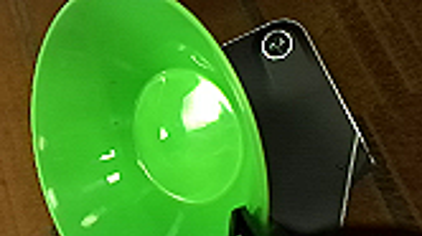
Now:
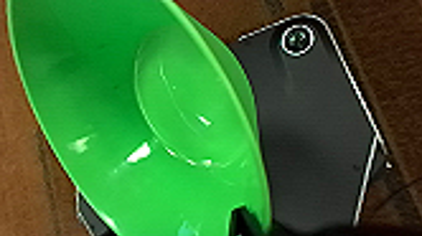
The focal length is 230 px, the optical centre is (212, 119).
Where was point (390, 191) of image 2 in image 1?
[377, 183]
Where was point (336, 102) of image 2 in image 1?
[317, 104]
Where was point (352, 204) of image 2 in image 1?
[337, 202]
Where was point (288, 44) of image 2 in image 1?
[268, 49]
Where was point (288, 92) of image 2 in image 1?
[271, 96]
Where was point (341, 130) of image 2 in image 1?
[323, 131]
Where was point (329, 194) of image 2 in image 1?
[315, 193]
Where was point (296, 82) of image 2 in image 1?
[278, 86]
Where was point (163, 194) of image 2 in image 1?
[143, 206]
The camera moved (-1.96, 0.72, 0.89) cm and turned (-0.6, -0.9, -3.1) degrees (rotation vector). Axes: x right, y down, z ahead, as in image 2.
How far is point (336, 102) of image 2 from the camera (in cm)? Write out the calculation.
Same point in image 1: (317, 104)
Lens distortion: small
Without the rotation = (317, 104) rotated by (0.6, 0.9, 3.1) degrees = (322, 107)
Parallax in x = 322 - 336 = -14 px
Pixels from centre = 322 - 212 = 110 px
Depth = (focal length * move right - pixels from centre * move ahead) / parallax = (230 * (-1.96) - 110 * 0.89) / (-14) = (-450.8 - 97.9) / (-14) = -548.7 / (-14) = 39.2 cm
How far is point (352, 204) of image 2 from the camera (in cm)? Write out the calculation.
Same point in image 1: (337, 202)
Lens distortion: small
Without the rotation = (337, 202) rotated by (0.6, 0.9, 3.1) degrees = (337, 207)
Parallax in x = 337 - 352 = -15 px
Pixels from centre = 337 - 212 = 125 px
Depth = (focal length * move right - pixels from centre * move ahead) / parallax = (230 * (-1.96) - 125 * 0.89) / (-15) = (-450.8 - 111.25) / (-15) = -562.05 / (-15) = 37.5 cm
